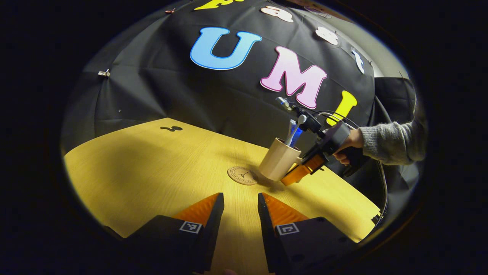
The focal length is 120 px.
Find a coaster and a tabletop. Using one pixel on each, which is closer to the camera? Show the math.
Coaster: at (243, 175), depth ≈ 33.3 cm
Tabletop: at (152, 168), depth ≈ 21.4 cm
Depths: 21.4 < 33.3
Closer to the camera: tabletop
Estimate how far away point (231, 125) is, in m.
0.634
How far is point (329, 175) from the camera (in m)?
0.577
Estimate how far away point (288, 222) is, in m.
0.078
